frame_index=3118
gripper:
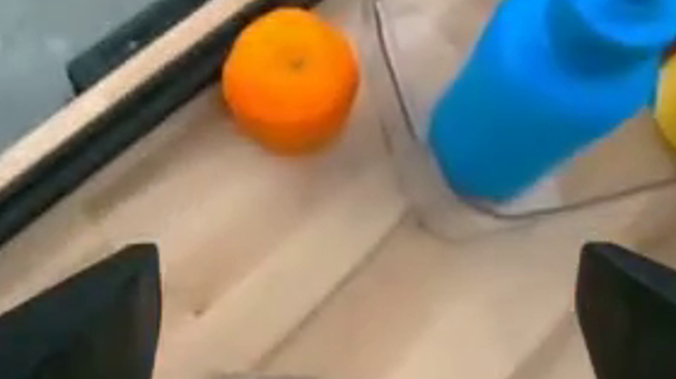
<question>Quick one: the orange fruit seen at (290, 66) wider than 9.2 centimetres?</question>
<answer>No.</answer>
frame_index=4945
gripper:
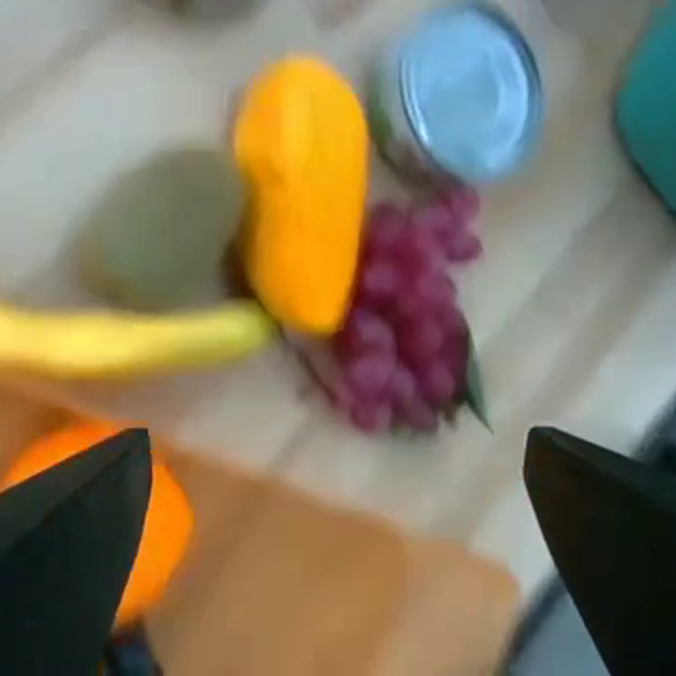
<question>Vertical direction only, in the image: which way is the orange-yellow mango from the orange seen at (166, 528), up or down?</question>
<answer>up</answer>
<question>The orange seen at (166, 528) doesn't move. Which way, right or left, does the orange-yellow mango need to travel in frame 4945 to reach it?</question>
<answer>left</answer>
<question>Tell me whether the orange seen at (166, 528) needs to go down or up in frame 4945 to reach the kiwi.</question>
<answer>up</answer>
